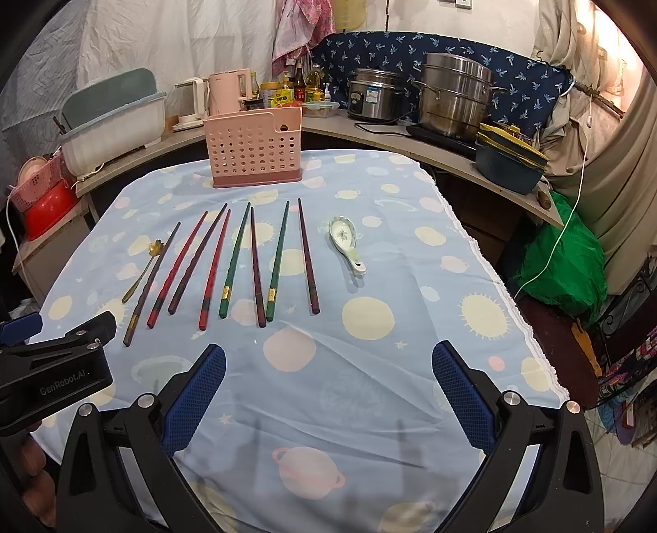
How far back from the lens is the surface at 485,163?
22.2 inches
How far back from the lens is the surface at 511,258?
28.1 inches
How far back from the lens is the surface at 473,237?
31.1 inches
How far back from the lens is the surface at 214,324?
9.4 inches
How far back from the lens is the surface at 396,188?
18.0 inches
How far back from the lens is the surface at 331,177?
19.0 inches
